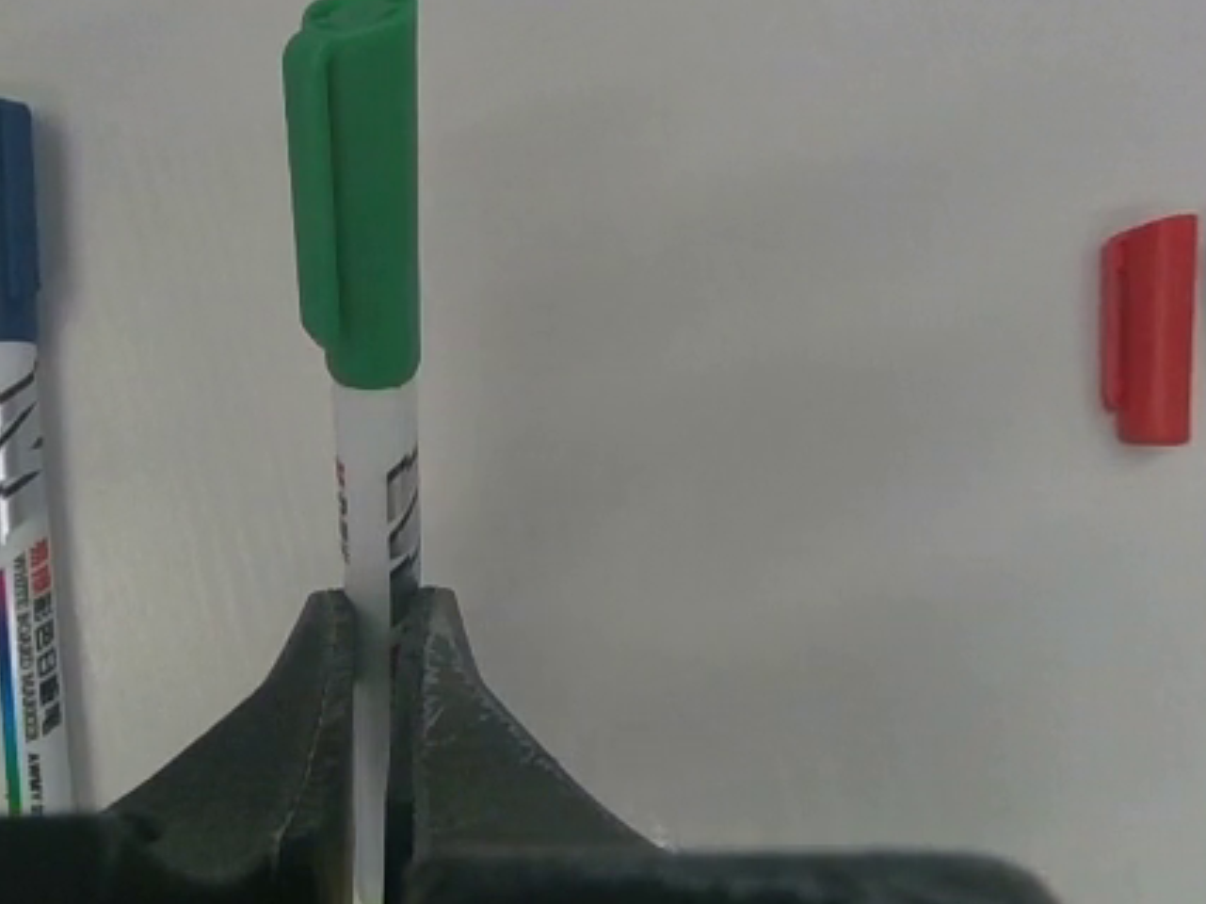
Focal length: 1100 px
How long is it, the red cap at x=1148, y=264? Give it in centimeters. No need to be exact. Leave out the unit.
4
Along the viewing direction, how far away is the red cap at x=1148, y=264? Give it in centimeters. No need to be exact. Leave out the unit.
19
